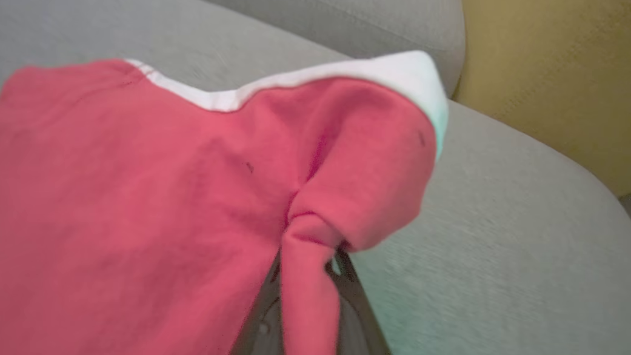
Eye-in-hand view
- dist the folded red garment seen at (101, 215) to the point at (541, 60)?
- ~0.44 meters
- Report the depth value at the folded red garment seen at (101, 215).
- ~0.11 meters
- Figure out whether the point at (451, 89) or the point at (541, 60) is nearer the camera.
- the point at (541, 60)
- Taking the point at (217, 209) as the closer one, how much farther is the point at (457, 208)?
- ~0.08 meters
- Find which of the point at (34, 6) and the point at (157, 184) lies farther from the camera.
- the point at (34, 6)
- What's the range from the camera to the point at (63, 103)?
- ~0.14 meters
